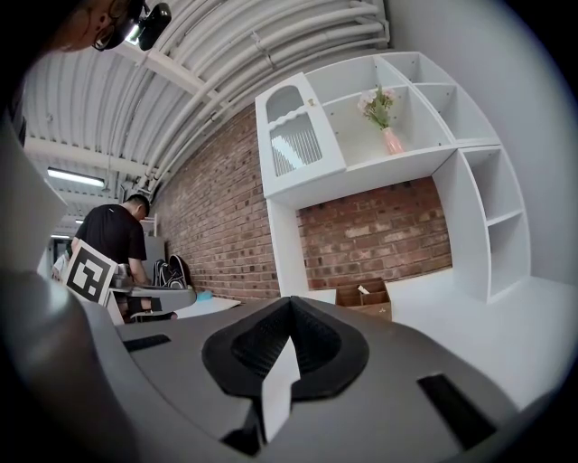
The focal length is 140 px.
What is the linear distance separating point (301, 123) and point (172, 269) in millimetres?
1372

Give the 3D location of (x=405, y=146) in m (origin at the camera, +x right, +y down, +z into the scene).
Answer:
(0.555, -0.403, 0.473)

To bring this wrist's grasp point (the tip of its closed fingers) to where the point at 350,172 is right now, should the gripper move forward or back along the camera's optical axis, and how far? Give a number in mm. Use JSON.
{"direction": "forward", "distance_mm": 280}

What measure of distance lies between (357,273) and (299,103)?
82.4 centimetres

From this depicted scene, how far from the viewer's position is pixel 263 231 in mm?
883

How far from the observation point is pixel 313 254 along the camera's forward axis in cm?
72.2

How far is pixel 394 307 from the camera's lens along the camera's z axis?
0.409 metres

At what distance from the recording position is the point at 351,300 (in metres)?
0.492

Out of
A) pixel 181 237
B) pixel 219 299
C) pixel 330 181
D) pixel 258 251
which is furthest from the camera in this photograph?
pixel 181 237

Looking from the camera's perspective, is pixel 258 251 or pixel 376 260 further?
pixel 258 251

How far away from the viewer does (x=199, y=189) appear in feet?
4.312

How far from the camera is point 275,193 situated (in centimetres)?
47.4

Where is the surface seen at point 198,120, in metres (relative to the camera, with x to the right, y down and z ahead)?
(-0.982, -1.181, 1.068)

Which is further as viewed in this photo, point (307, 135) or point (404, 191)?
point (404, 191)

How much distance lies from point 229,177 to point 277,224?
853 millimetres

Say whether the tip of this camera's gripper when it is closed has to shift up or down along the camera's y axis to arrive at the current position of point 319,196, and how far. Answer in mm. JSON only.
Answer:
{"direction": "up", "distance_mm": 198}

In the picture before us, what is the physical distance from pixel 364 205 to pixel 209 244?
1.246m

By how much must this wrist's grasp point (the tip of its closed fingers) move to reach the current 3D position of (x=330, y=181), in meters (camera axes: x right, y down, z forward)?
(0.148, -0.218, 0.329)

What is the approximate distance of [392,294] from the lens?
46.2 centimetres

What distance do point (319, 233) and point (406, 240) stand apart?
439 millimetres

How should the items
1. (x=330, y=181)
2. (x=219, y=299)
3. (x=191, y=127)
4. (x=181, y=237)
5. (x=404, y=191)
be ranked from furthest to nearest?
(x=181, y=237)
(x=191, y=127)
(x=219, y=299)
(x=404, y=191)
(x=330, y=181)

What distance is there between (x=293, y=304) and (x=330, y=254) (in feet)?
2.050

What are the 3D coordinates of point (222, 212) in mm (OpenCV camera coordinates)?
(-566, -146, 1085)

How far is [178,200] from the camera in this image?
1.585m

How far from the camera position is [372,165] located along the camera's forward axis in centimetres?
35.3

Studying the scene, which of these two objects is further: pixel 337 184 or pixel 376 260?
pixel 376 260

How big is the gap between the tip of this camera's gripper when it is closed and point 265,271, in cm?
79.3
